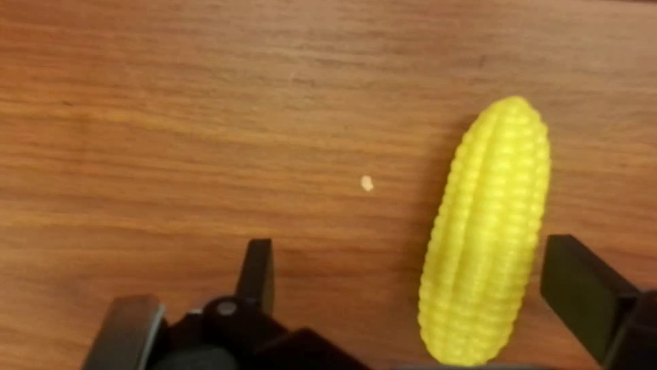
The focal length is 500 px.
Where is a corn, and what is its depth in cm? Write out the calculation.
Location: (492, 210)
Edges: (435, 219), (537, 243)
Size in the image = sqrt((537 - 435)**2 + (243 - 219)**2) = 105 px
Physical size ~ 3.5 cm
Depth = focal length * physical size / size in the image = 500 * 3.5 / 105 = 16.7 cm
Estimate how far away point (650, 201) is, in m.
0.191
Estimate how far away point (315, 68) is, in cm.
19.1
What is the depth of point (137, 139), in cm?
19.7
